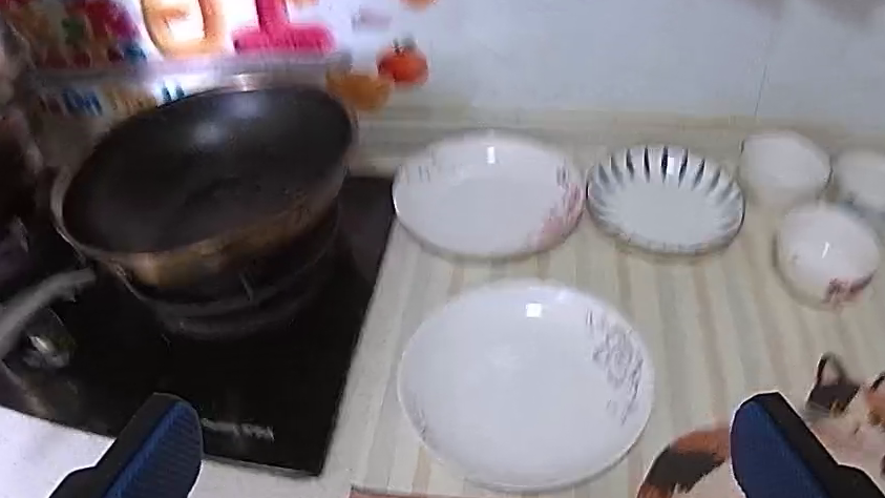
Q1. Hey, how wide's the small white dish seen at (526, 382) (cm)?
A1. 21.7

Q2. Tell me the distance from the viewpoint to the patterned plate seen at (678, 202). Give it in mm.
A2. 719

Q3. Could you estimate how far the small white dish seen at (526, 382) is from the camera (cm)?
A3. 53.7

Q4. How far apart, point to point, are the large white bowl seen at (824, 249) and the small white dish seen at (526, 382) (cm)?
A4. 35.6

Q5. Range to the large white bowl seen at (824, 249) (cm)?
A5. 61.1

